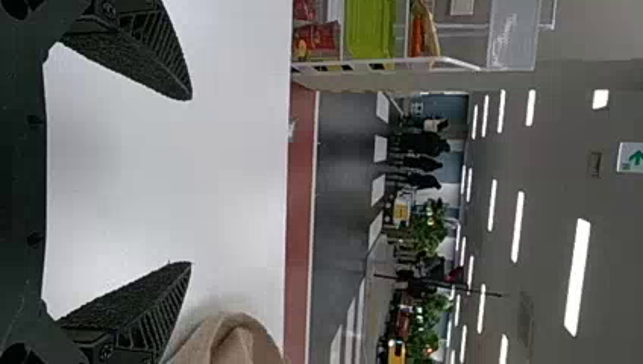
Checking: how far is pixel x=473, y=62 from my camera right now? approx. 190 centimetres
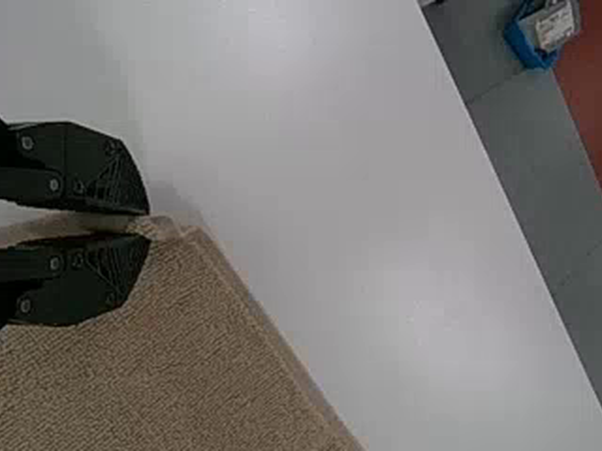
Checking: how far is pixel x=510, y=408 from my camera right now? approx. 32 centimetres
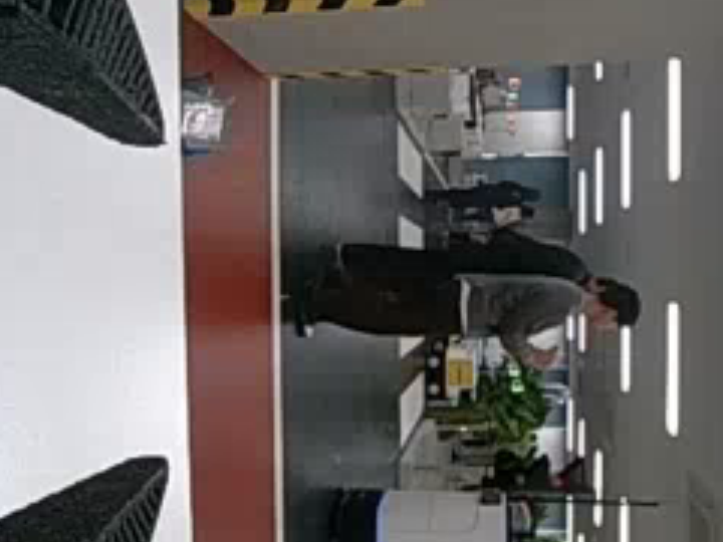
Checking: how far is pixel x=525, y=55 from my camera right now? approx. 266 centimetres
